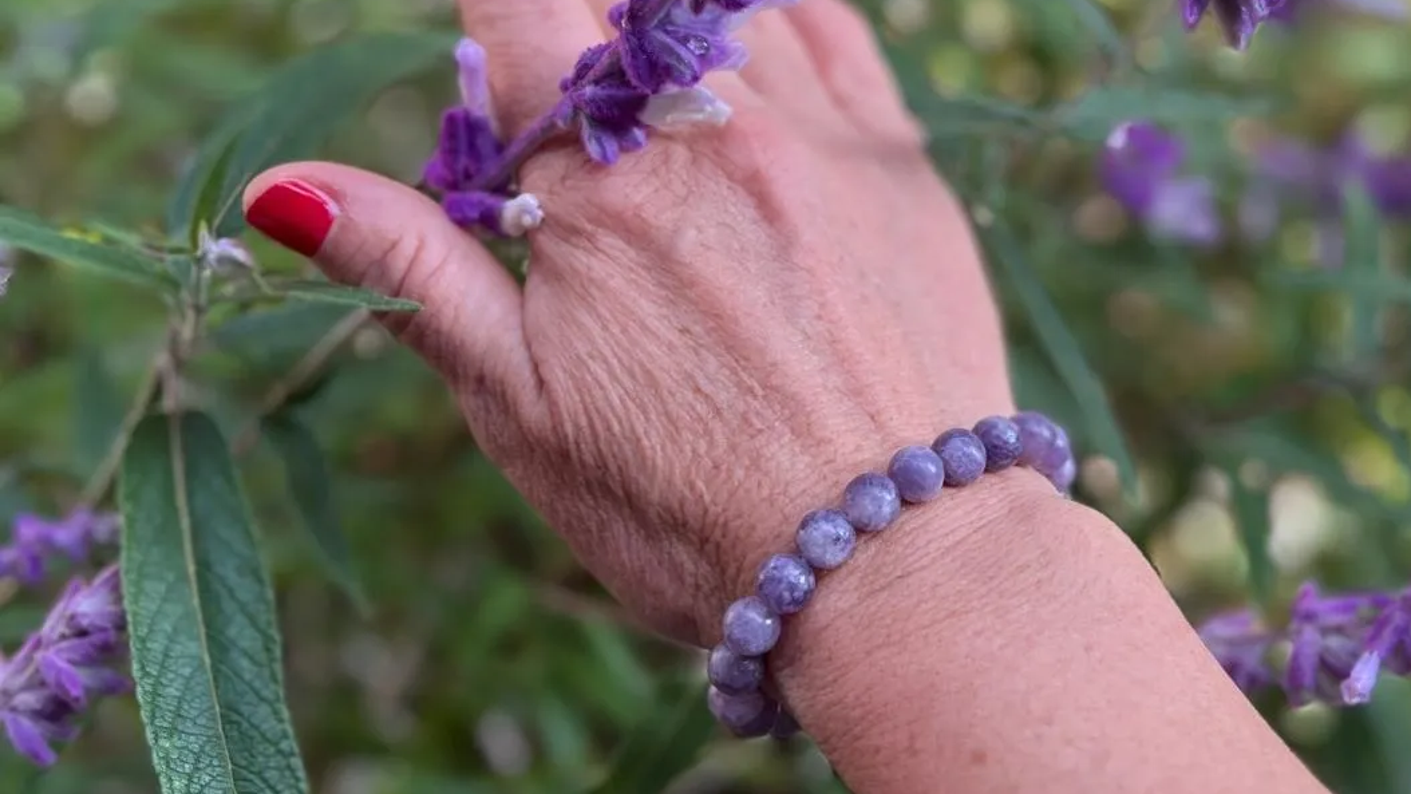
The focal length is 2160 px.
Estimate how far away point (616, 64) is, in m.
0.333
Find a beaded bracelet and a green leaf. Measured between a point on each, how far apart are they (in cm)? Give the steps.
Beaded bracelet: pixel (841, 538), depth ≈ 32.6 cm
Green leaf: pixel (232, 759), depth ≈ 33.8 cm
Offset across the image ≈ 10.1 cm
Depth offset = 33.8 - 32.6 = 1.2 cm
Distance = √(offset across the image² + depth offset²) = √(10.1² + 1.2²) = 10.2 cm
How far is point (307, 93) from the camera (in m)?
0.394
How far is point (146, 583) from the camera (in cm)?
34.4
